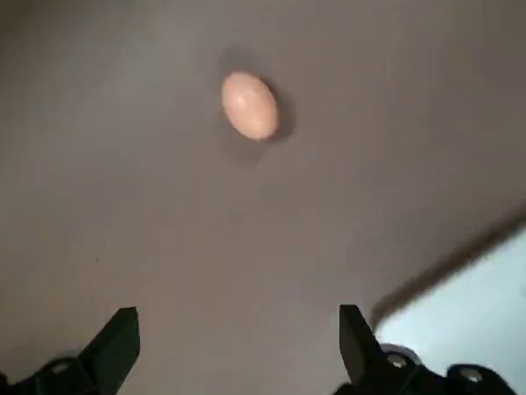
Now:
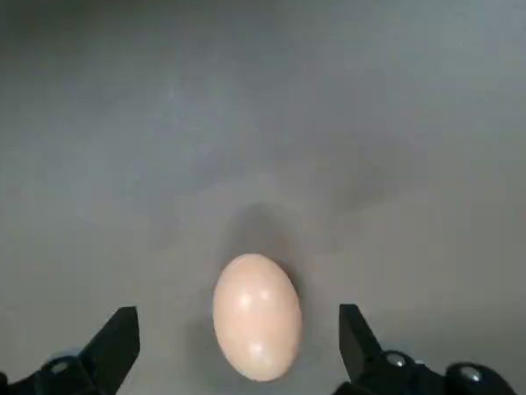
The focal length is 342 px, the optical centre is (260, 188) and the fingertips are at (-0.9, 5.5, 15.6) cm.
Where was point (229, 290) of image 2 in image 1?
[231, 97]
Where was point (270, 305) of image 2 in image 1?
[258, 100]
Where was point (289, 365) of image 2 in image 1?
[276, 129]
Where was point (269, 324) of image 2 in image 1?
[259, 110]
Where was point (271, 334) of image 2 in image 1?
[261, 115]
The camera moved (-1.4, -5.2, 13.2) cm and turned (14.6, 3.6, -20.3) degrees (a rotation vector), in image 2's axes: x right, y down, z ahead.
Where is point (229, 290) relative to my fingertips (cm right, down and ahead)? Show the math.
Match in image 1: (231, 97)
Lens distortion: small
With the camera's turn undone = (231, 97) rotated by (-14.6, -3.6, 20.3) degrees = (228, 176)
Shift in y = 176 − 290 = -114 px
Pixels from centre = 176 − 188 = -12 px
Depth = (focal length × move down − pixels from centre × move ahead) / shift = (342 × (-5.2) − (-12) × 13.2) / (-114) = (-1778.4 − (-158.4)) / (-114) = -1620 / (-114) = 14.2 cm
Right of the camera = (x − centre x) × depth / focal length = (229 − 260) × 14.2 / 342 = -1.3 cm
Down from the camera = (y − centre y) × depth / focal length = (290 − 188) × 14.2 / 342 = 4.2 cm
From the fingertips = (right, down, depth) − fingertips = (-1.3, 4.2, 14.2) − (-0.9, 5.5, 15.6) = (-0.4, -1.3, -1.4) cm
Between the fingers? maybe
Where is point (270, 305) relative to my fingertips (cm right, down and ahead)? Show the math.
Match in image 1: (258, 100)
Lens distortion: small
With the camera's turn undone = (258, 100) rotated by (-14.6, -3.6, 20.3) degrees = (252, 188)
Shift in y = 188 − 305 = -117 px
Pixels from centre = 188 − 188 = 0 px
Depth = (focal length × move down − pixels from centre × move ahead) / shift = (342 × (-5.2) − 0 × 13.2) / (-117) = (-1778.4 − 0) / (-117) = -1778.4 / (-117) = 15.2 cm
Right of the camera = (x − centre x) × depth / focal length = (270 − 260) × 15.2 / 342 = 0.4 cm
Down from the camera = (y − centre y) × depth / focal length = (305 − 188) × 15.2 / 342 = 5.2 cm
From the fingertips = (right, down, depth) − fingertips = (0.4, 5.2, 15.2) − (-0.9, 5.5, 15.6) = (1.3, -0.3, -0.4) cm
Between the fingers? yes
